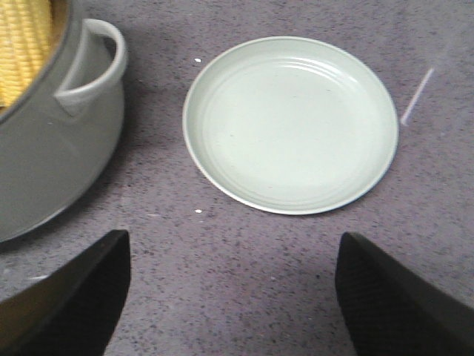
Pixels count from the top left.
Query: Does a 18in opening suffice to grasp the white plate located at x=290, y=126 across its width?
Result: yes
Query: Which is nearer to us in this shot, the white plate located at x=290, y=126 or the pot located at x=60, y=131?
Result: the pot
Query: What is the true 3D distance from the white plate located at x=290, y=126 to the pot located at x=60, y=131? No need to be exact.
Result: 20cm
